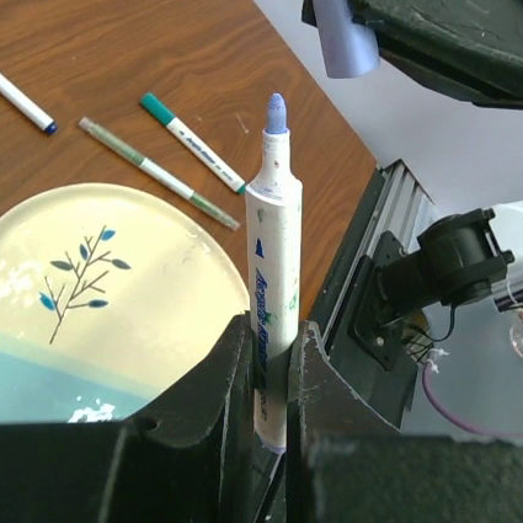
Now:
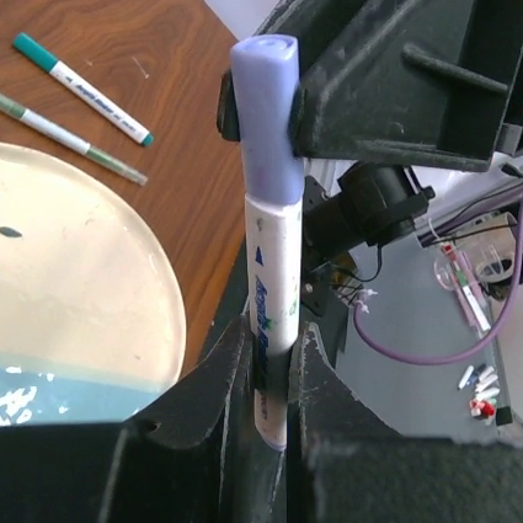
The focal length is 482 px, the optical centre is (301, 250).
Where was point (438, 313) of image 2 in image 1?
[512, 381]
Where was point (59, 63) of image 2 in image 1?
[175, 118]
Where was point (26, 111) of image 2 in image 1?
[145, 159]
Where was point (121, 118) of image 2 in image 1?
[221, 168]
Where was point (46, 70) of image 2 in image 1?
[163, 124]
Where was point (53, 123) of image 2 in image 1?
[165, 171]
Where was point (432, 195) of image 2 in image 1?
[511, 259]
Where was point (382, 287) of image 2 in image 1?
[454, 349]
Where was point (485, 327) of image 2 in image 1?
out of view
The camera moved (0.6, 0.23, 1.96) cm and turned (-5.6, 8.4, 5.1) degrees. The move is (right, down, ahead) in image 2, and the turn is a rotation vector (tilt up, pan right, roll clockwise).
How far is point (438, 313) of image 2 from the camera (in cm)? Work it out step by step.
Same point in image 1: (512, 381)
Lens distortion: small
Without the rotation = (512, 381) rotated by (5.6, -8.4, -5.1) degrees = (437, 311)
Shift in y = 311 − 313 = -2 px, too small to triangulate
Estimated depth ≈ 78.5 cm
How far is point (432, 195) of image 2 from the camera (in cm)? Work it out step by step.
Same point in image 1: (511, 259)
Lens distortion: small
Without the rotation = (511, 259) rotated by (5.6, -8.4, -5.1) degrees = (430, 198)
Shift in y = 198 − 195 = 3 px, too small to triangulate
Estimated depth ≈ 46.8 cm
